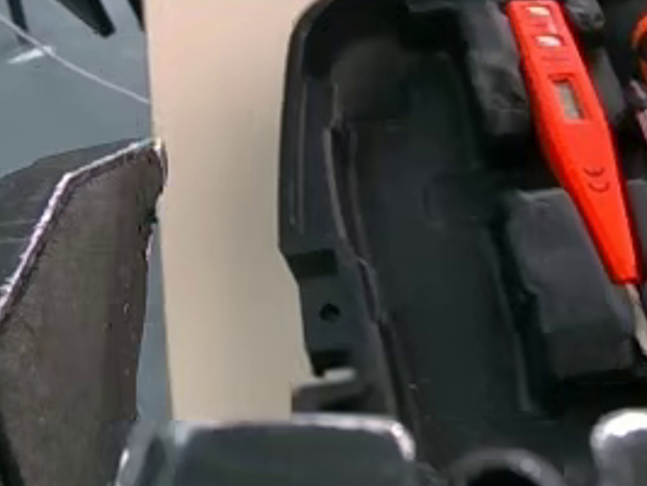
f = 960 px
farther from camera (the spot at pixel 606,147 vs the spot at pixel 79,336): the spot at pixel 606,147
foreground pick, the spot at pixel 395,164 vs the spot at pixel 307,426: the spot at pixel 307,426
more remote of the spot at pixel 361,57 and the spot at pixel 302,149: the spot at pixel 361,57
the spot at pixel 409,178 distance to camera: 26.8 centimeters
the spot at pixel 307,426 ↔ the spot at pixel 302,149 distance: 20.3 centimeters
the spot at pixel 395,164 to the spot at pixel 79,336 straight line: 20.0 centimeters
